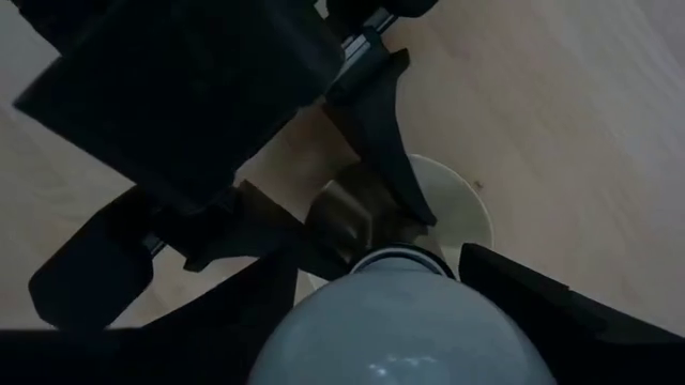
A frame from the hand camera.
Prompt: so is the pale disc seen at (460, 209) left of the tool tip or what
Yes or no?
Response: no

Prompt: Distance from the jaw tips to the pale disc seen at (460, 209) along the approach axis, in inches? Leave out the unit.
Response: 3.0

